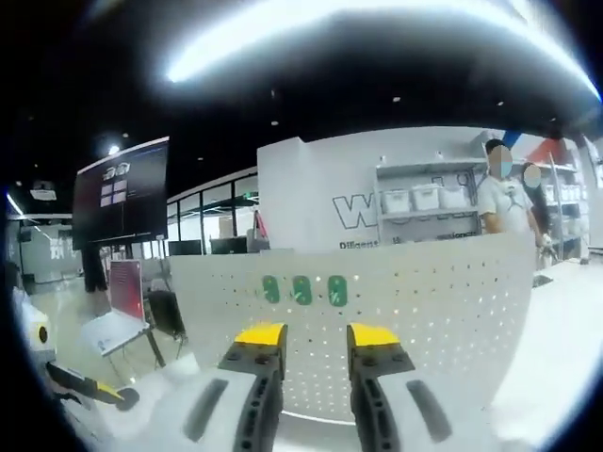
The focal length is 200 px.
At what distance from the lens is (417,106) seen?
209.0 cm

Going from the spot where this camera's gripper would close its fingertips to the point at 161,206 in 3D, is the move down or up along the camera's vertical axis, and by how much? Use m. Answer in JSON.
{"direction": "up", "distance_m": 0.133}

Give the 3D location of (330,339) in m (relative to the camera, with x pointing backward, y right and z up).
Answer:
(-0.263, 0.024, -0.160)

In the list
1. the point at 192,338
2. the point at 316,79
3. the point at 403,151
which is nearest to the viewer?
the point at 192,338

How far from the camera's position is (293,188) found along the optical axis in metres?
2.850

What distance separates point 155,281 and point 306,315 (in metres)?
3.178

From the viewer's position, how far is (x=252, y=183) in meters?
3.794

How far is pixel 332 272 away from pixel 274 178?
286.8cm

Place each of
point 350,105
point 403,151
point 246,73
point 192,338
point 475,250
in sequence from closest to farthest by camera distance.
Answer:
point 475,250, point 192,338, point 246,73, point 350,105, point 403,151

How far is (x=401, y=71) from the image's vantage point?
153.0 centimetres

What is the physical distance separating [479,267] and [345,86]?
8.025 ft

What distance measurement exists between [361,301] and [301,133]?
10.100 feet

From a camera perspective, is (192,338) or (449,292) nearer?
(449,292)

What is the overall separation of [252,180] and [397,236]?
115.02 inches

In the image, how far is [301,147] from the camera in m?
2.871

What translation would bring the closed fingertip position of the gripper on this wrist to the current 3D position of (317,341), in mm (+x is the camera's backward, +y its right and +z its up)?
(-141, -5, -111)

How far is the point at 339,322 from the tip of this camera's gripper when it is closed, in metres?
0.151

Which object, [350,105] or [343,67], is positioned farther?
[350,105]

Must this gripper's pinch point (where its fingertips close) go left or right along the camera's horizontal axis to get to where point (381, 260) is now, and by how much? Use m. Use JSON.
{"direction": "right", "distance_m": 0.073}

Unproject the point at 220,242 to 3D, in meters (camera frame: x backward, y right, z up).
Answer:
(-3.527, -1.784, -0.213)

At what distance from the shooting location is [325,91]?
6.510ft

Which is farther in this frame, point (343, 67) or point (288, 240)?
point (288, 240)

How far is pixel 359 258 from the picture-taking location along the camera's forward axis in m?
0.247

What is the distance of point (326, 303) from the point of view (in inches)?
10.35

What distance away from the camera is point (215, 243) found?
3596mm

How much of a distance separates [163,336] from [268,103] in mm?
3250

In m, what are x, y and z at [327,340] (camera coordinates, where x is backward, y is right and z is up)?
(-0.265, 0.020, -0.162)
